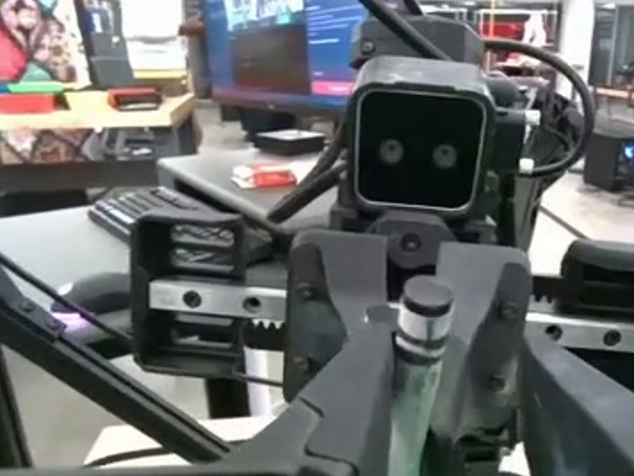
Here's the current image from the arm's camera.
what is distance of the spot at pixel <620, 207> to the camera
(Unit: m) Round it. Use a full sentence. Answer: From the viewpoint of this photo, the spot at pixel <620, 207> is 3.86 m away.
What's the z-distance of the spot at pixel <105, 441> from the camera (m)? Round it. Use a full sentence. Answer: From where the picture was taken, the spot at pixel <105, 441> is about 0.58 m away.
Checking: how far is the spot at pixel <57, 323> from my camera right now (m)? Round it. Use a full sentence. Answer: The camera sees the spot at pixel <57, 323> at a depth of 0.41 m.
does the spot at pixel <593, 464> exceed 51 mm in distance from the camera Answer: Yes
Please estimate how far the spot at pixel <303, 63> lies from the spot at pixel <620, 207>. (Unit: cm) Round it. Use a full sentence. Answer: The distance separating the spot at pixel <303, 63> and the spot at pixel <620, 207> is roughly 363 cm.
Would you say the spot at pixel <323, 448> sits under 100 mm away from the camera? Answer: Yes
